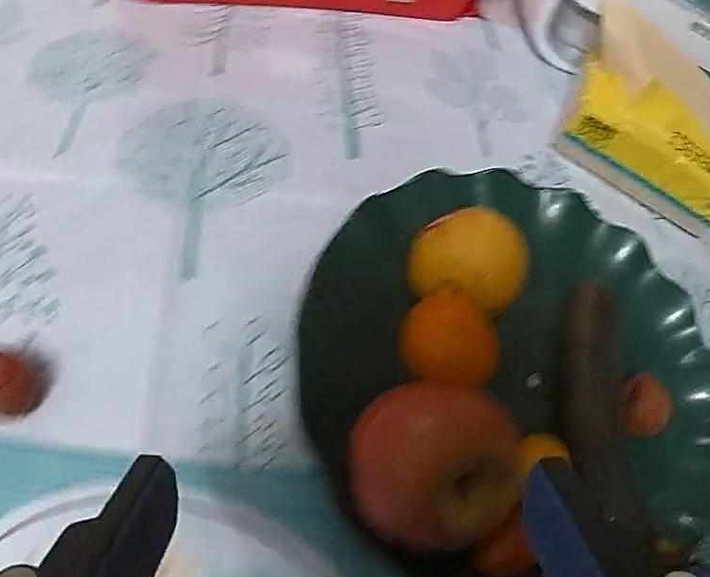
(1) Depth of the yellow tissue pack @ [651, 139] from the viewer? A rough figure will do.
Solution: ~35 cm.
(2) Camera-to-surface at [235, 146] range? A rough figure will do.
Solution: ~33 cm.
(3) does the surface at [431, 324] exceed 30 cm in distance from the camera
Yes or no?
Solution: No.
